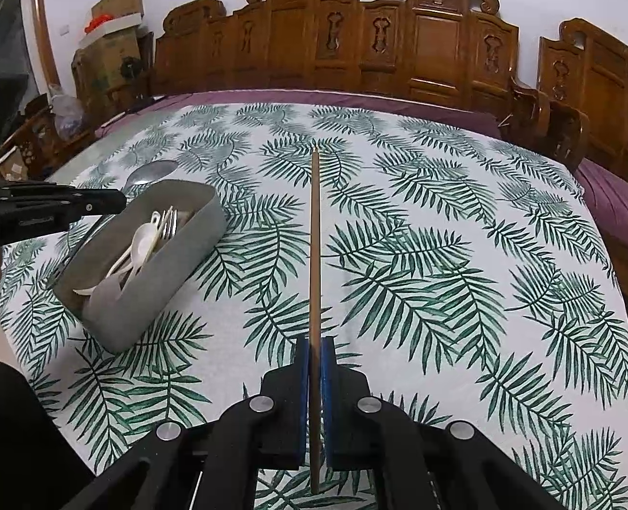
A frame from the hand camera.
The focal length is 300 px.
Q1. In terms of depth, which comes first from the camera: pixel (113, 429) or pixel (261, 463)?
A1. pixel (261, 463)

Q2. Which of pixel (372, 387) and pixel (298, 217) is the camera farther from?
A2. pixel (298, 217)

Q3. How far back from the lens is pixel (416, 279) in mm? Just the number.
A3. 282

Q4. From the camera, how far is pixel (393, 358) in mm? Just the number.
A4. 225

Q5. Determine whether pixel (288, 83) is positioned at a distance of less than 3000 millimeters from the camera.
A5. yes

